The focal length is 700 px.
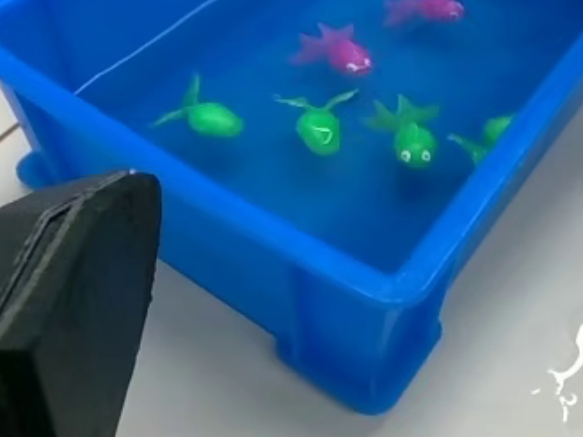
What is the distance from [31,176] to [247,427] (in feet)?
0.434

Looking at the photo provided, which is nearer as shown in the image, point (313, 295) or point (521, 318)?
point (313, 295)

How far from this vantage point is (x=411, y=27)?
1.151ft

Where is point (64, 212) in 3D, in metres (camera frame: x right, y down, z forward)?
(-0.024, -0.001, 0.075)

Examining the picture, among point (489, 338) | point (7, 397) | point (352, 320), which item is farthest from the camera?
point (489, 338)

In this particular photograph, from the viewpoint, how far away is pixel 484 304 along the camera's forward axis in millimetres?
271

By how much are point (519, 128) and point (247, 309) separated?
0.113m

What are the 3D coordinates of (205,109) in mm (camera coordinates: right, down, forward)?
(-36, -46, 296)

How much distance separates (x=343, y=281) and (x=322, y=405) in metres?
0.082

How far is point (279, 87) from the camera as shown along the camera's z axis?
321mm

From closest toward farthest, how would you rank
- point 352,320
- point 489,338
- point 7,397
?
point 7,397 → point 352,320 → point 489,338

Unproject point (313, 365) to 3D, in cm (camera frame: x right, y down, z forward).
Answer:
(0.7, 4.9, 23.4)

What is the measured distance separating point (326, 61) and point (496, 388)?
0.556ft

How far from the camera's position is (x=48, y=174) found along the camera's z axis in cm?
28.0

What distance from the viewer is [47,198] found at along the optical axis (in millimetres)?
79

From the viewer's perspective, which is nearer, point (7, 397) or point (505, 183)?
point (7, 397)

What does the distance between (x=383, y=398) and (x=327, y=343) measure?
2.9 cm

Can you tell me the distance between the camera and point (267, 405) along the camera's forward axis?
0.246 meters

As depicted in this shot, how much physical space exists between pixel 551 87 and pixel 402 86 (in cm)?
10.2

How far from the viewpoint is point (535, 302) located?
0.271m

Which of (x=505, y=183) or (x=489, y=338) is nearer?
(x=505, y=183)

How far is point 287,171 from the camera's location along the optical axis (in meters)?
0.292

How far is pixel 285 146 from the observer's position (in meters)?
0.300
